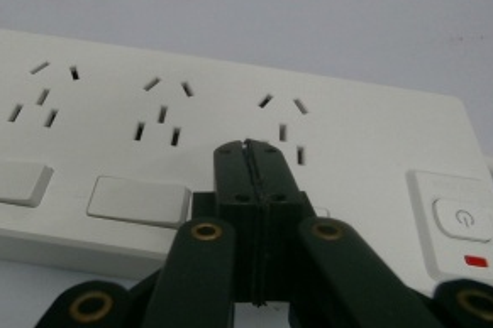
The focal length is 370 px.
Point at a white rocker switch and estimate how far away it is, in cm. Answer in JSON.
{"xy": [136, 200], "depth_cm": 11.2}
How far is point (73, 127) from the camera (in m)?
0.127
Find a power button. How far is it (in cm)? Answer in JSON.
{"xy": [463, 220], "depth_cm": 11.7}
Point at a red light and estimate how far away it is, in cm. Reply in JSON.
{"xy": [476, 261], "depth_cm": 11.0}
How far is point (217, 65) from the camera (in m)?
0.150
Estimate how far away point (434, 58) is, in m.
0.205
